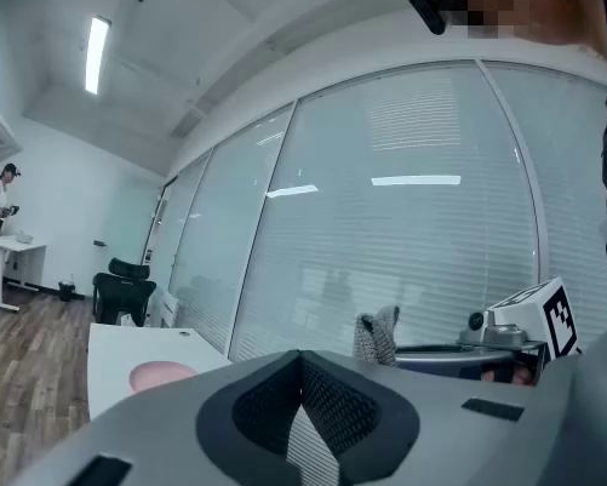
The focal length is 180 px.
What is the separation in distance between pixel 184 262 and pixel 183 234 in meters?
0.329

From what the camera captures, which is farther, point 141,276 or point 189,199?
point 189,199

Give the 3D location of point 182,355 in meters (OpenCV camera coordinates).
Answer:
(-0.555, 0.504, 0.647)

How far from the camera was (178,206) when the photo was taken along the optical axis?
1.859m

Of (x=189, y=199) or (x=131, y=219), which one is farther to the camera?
(x=131, y=219)

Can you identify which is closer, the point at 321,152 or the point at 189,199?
the point at 321,152

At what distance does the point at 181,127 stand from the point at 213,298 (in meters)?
3.590

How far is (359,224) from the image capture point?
0.634m

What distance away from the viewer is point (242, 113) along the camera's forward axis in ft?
5.229

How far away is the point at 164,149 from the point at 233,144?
8.339 feet

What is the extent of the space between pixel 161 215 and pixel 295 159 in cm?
312.5

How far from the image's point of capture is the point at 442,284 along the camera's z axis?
1.436 ft

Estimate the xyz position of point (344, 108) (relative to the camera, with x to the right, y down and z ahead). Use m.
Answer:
(0.219, -0.718, 0.865)

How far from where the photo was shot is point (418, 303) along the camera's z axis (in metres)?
0.457

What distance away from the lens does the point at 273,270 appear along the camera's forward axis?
78.1 cm

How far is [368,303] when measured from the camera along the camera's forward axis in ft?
1.750

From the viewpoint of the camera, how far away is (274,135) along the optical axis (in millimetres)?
1133
